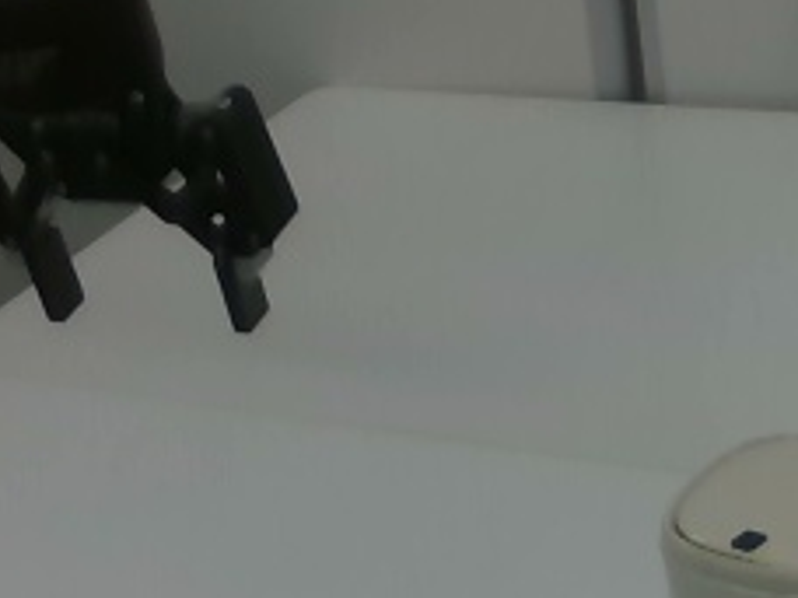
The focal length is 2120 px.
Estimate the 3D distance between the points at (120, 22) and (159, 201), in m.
0.074
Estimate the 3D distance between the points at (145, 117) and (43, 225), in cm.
10.1
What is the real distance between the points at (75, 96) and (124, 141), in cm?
3.7
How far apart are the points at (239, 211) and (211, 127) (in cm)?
3.8
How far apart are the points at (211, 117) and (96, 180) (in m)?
0.069
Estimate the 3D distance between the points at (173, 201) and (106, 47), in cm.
6.9
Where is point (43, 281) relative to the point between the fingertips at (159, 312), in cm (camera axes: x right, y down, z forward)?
-4.8, -1.3, -0.6
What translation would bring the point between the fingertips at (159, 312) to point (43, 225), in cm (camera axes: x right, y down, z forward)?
-4.8, -3.6, -0.8
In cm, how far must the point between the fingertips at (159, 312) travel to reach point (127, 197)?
6.7
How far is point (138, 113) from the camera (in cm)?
83.1
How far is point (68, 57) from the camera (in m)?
0.800
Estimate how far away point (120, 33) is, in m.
0.808
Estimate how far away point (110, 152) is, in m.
0.839
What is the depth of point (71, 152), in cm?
85.5
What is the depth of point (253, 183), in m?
0.840
